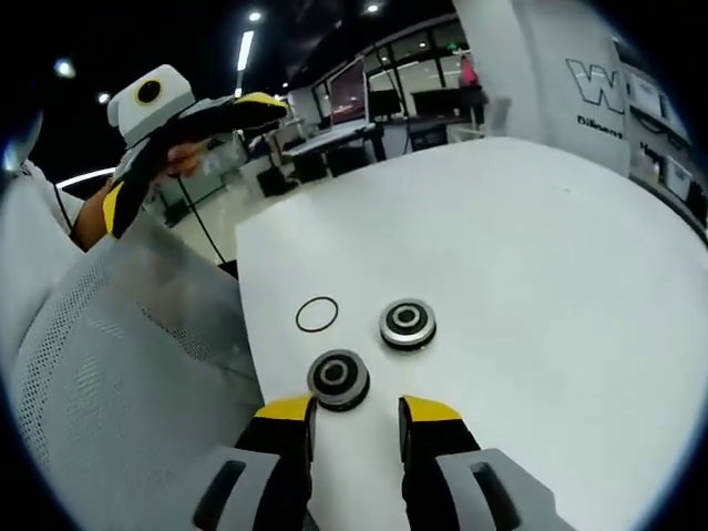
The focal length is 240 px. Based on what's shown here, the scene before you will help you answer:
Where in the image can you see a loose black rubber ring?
[316, 313]

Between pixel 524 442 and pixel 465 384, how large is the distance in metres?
0.06

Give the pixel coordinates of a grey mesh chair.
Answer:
[112, 366]

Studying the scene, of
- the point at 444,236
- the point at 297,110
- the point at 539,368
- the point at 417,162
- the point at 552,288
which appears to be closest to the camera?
the point at 539,368

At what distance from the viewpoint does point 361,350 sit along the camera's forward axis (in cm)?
17.5

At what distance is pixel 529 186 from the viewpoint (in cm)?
34.4

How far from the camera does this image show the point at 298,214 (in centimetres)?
44.6

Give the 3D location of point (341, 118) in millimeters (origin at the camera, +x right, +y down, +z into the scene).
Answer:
(-46, -536, 731)

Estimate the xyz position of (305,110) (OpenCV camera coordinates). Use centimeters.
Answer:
(-101.6, -325.3, 405.1)

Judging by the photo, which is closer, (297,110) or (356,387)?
(356,387)

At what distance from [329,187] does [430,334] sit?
46.7 cm

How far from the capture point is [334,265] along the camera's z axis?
0.28 metres

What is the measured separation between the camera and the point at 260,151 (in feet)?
9.71

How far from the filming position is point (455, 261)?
0.23m

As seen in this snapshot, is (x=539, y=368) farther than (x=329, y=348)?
No

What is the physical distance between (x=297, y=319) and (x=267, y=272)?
11.6cm

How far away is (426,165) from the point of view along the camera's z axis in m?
0.53

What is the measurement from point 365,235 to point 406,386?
212mm

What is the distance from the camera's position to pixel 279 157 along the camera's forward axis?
306.5 centimetres
